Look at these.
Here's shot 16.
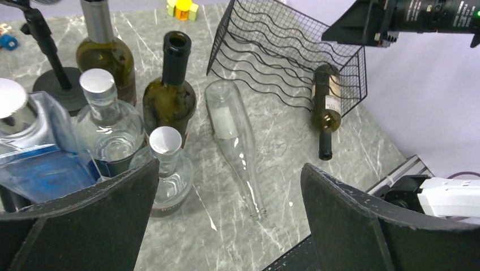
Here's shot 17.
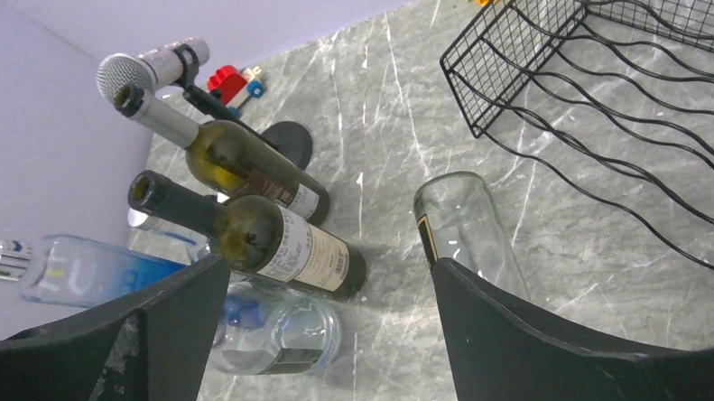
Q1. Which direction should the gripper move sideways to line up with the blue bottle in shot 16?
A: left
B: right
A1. A

